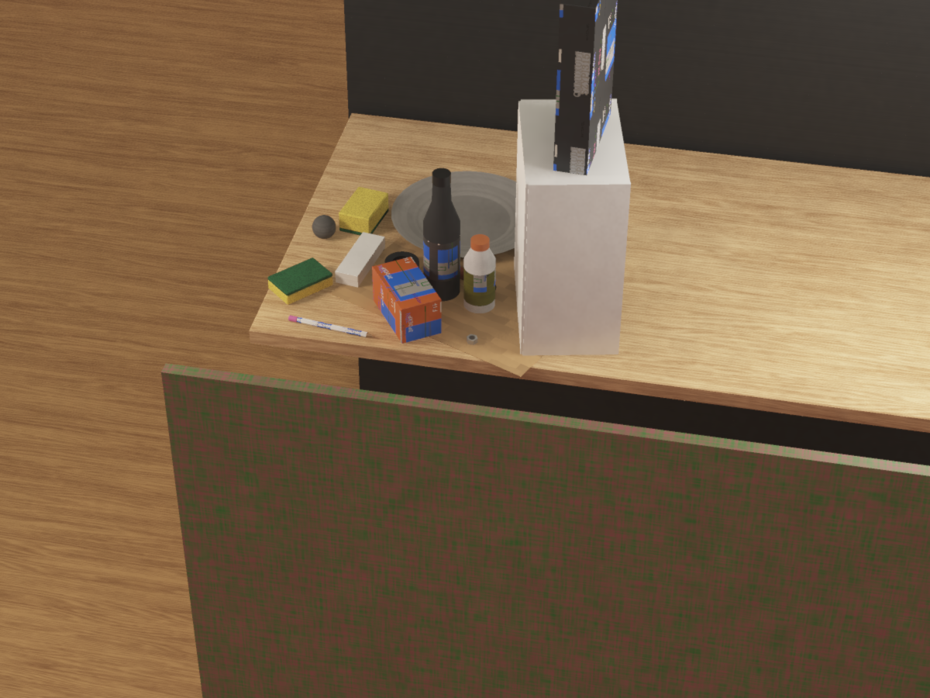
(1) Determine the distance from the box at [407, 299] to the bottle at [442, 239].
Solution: 0.12 m.
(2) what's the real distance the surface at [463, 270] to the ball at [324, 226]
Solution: 0.26 m.
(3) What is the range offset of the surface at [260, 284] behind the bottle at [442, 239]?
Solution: 1.34 m.
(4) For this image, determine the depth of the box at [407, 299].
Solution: 2.93 m.
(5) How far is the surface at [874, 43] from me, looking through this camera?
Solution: 3.21 m.
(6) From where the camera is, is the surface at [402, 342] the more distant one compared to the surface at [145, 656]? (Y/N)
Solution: N.
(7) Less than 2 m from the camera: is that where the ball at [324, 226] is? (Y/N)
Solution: N.
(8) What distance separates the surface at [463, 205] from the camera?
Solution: 3.25 m.
